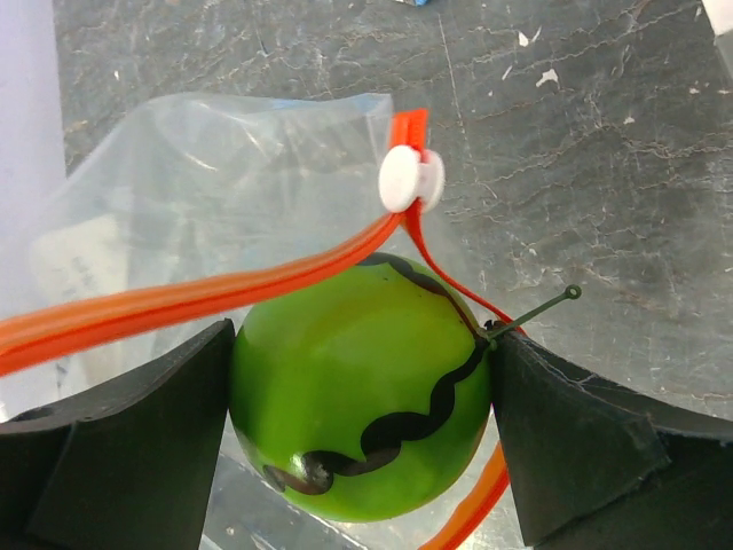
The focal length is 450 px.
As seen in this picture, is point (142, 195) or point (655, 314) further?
point (142, 195)

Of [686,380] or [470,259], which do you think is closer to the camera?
[686,380]

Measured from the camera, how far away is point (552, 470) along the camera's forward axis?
9.5 centimetres

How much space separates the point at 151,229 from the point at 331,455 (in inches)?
16.69

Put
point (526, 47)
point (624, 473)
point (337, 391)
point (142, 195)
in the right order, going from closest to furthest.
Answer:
point (624, 473)
point (337, 391)
point (526, 47)
point (142, 195)

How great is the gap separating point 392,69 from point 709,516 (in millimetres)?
279

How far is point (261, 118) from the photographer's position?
0.353m

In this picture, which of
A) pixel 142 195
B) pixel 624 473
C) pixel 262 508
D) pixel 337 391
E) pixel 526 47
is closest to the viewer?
pixel 624 473

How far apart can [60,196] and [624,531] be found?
2.318 ft

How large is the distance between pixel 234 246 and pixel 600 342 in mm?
288

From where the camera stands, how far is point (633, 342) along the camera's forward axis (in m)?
0.225

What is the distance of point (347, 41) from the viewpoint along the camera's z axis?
29.9 centimetres

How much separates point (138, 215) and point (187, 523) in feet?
1.441

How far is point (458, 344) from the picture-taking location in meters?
0.119

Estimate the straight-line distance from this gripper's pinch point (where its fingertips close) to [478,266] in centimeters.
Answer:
13.9

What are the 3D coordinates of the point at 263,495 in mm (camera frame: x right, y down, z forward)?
(-98, 210, 425)

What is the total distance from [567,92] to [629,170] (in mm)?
51

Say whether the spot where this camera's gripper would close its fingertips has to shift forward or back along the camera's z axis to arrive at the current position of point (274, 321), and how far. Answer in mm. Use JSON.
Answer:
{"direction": "back", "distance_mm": 30}

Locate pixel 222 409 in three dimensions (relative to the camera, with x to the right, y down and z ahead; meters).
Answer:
(-0.042, 0.039, 0.131)

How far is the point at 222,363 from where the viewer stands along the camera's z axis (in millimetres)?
131

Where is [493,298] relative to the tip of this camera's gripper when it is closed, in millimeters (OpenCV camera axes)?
(77, -4, 117)

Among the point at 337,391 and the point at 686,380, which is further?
the point at 686,380

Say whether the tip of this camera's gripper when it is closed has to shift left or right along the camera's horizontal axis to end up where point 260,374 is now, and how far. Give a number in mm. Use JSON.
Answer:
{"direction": "left", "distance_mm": 26}

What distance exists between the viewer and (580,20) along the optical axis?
0.219 m

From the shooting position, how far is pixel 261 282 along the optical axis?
0.340 feet

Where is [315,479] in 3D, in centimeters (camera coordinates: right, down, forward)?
(-1.3, 5.1, 11.1)

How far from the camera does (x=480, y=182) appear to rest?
26.0cm
